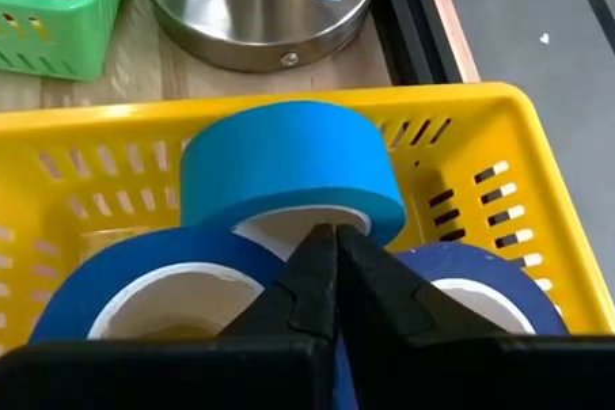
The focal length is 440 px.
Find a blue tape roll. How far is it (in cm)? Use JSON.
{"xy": [291, 158], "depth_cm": 9.2}
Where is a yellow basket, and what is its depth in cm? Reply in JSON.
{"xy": [49, 181], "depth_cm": 11.8}
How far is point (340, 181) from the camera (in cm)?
9.3
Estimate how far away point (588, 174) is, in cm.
124.4
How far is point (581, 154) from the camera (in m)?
1.272
